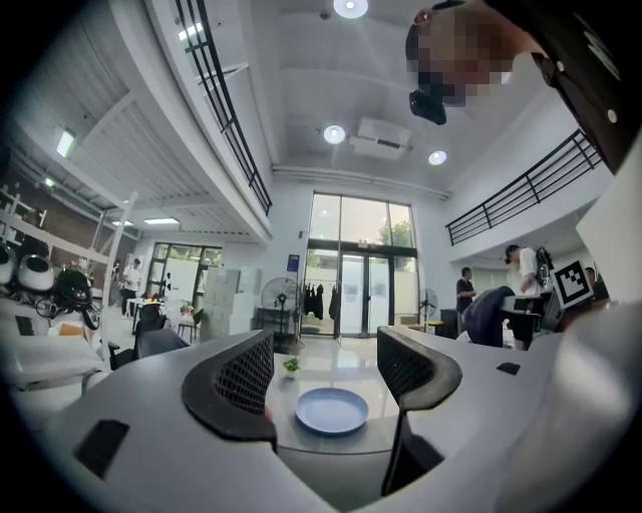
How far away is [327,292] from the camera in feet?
12.717

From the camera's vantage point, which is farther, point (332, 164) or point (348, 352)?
point (332, 164)

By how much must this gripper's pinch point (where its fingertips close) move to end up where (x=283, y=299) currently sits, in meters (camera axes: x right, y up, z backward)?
(-0.863, -0.843, -2.718)

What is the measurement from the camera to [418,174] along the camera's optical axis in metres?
4.981

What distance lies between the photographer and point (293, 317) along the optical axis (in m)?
3.242

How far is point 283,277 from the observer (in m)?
3.823

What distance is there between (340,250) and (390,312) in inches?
92.93

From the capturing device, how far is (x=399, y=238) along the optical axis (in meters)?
4.840

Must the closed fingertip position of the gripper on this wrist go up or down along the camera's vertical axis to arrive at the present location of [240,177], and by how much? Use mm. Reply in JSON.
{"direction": "up", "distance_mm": 1222}

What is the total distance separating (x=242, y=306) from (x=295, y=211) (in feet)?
9.812

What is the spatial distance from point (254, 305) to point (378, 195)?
5078mm

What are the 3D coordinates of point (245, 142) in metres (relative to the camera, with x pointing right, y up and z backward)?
(-1.535, 2.093, -2.247)

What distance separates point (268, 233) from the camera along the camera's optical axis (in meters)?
3.870

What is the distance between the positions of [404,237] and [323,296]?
11.192ft

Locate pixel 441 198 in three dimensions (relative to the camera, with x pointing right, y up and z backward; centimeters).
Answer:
(458.9, 219.6, -496.3)

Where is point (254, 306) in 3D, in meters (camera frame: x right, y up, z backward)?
(-1.692, -1.227, -3.206)

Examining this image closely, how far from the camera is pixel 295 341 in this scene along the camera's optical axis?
10.312ft

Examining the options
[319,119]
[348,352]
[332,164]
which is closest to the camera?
[348,352]

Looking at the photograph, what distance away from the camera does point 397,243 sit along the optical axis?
4.776 metres

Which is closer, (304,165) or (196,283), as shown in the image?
(196,283)

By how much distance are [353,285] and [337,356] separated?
2102mm

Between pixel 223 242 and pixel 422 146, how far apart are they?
7084mm

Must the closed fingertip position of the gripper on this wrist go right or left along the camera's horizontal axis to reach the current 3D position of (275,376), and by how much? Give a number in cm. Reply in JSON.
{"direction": "left", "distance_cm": 26.3}

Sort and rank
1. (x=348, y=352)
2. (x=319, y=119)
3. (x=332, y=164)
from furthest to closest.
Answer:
(x=332, y=164), (x=319, y=119), (x=348, y=352)

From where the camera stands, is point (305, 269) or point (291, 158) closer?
point (305, 269)

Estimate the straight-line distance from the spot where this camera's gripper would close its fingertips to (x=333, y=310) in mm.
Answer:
3645

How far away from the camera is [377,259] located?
4.559 m
